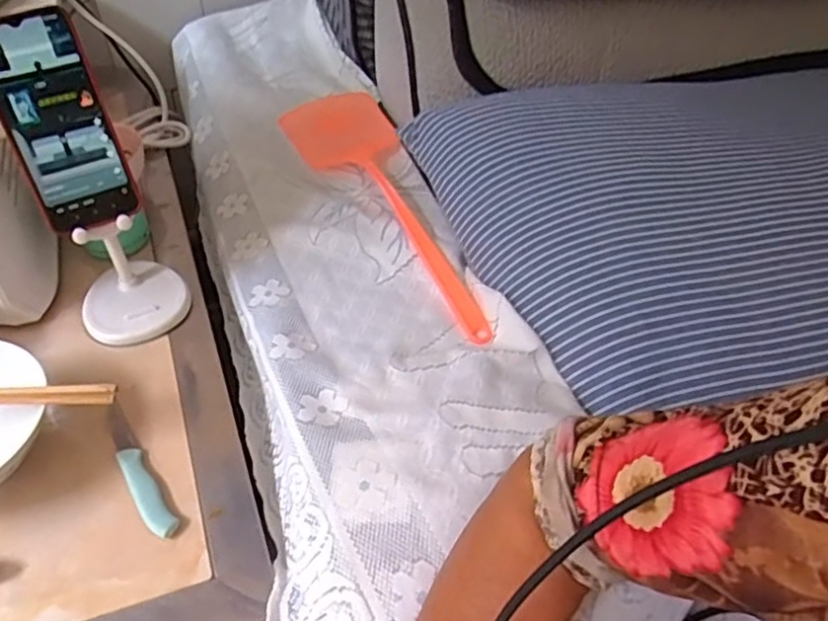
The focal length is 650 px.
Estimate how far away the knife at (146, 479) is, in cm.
49.2
